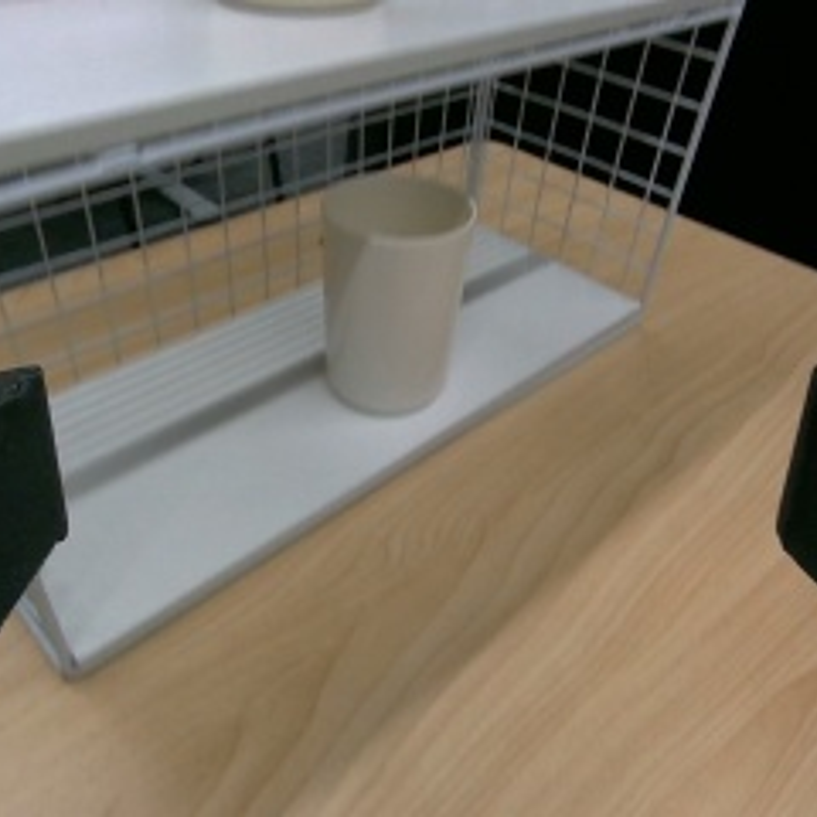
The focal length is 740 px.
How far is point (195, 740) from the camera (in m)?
0.268
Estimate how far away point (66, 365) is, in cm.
42.8
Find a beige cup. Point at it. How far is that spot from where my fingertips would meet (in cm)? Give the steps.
Where the fingertips would meet: pixel (434, 422), depth ≈ 11.2 cm
Beige cup: pixel (389, 294), depth ≈ 33.0 cm
Ahead = object depth - fingertip depth = 33.0 - 11.2 = 21.8 cm
Right of the fingertips ≈ 0.0 cm
Down from the fingertips ≈ -5.3 cm
Distance = √(ahead² + right² + down²) = √(21.8² + 0.0² + (-5.3)²) = 22.4 cm
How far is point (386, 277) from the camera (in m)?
0.324
